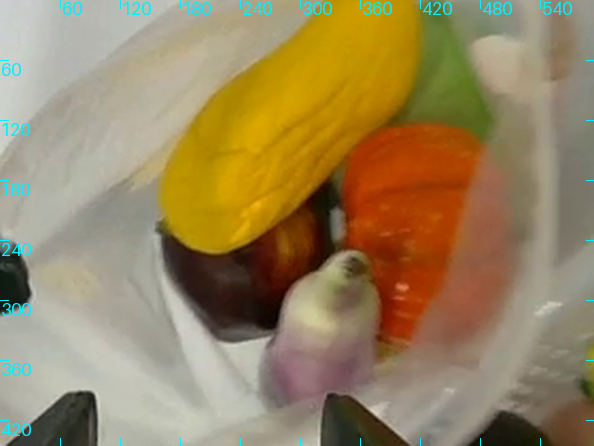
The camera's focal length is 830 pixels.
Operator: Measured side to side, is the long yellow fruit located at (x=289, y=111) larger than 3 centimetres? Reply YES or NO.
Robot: YES
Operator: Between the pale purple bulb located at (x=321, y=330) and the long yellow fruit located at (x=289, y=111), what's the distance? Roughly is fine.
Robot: about 8 centimetres
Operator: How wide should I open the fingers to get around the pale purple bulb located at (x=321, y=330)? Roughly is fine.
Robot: about 3 centimetres
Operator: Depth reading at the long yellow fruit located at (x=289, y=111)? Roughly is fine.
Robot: about 29 centimetres
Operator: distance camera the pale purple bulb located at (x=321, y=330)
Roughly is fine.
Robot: about 25 centimetres
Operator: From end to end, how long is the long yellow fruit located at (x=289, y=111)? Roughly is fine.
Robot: about 12 centimetres
